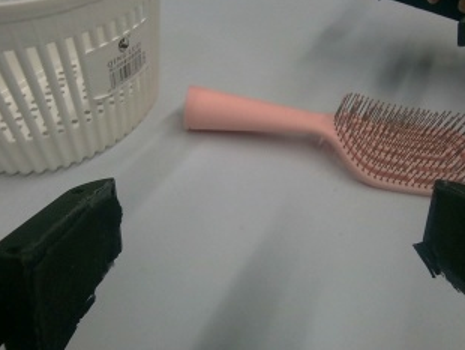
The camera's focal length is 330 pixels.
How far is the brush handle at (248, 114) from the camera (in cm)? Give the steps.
Physical span ~ 10.4 cm
Opposite edges: (185, 106), (332, 125)
Span in the image = sqrt((332 - 185)**2 + (125 - 106)**2) = 148 px
Depth = focal length * physical span / span in the image = 330 * 10.4 / 148 = 23.2 cm
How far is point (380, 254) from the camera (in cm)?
19.6
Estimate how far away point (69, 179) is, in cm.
19.8
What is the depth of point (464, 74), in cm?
36.1
